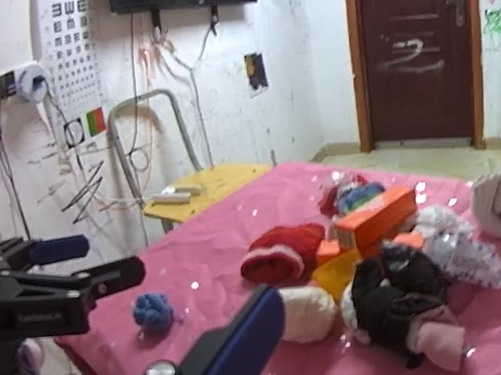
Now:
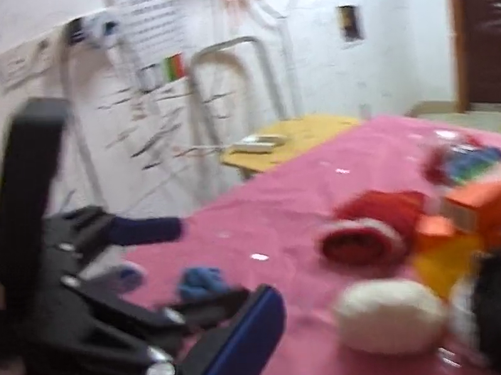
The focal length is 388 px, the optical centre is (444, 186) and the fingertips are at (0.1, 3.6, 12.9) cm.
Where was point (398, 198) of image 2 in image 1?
[302, 230]
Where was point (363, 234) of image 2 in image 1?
[275, 259]
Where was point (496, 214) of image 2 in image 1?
[376, 234]
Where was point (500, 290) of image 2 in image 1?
[376, 287]
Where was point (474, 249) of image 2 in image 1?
[356, 260]
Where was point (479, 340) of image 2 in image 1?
[357, 320]
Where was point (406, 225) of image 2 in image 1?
[309, 250]
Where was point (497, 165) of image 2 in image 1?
[375, 196]
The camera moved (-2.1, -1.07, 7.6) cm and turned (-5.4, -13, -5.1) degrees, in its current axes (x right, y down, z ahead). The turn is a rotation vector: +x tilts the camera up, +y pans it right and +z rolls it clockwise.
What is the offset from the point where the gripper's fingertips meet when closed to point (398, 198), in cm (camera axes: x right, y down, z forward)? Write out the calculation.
Same point in image 1: (302, 230)
Lens distortion: too large to triangulate
Depth by eye ~ 28.8 cm
Right of the camera = (x - centre x) * depth / focal length = (398 - 444) * 28.8 / 388 = -3.4 cm
Down from the camera = (y - centre y) * depth / focal length = (198 - 186) * 28.8 / 388 = 0.9 cm
Offset = (right, down, depth) - fingertips = (-3.4, 0.9, 28.8) - (0.1, 3.6, 12.9) = (-3.5, -2.7, 15.9) cm
Is that point where the fingertips would close? no
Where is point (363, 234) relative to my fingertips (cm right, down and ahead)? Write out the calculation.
Same point in image 1: (275, 259)
Lens distortion: too large to triangulate
Depth by eye ~ 25.3 cm
Right of the camera = (x - centre x) * depth / focal length = (363 - 444) * 25.3 / 388 = -5.3 cm
Down from the camera = (y - centre y) * depth / focal length = (234 - 186) * 25.3 / 388 = 3.1 cm
Offset = (right, down, depth) - fingertips = (-5.3, 3.1, 25.3) - (0.1, 3.6, 12.9) = (-5.4, -0.5, 12.4) cm
Is that point where the fingertips would close? no
